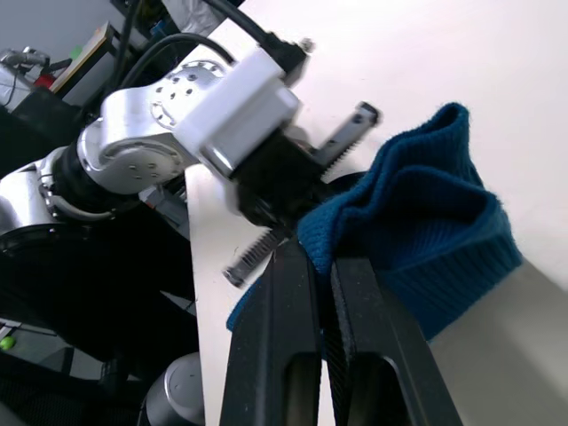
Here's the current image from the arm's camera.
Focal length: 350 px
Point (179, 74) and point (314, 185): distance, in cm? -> 12.1
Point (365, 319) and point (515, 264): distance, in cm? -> 7.9
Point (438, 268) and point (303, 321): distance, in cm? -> 4.9
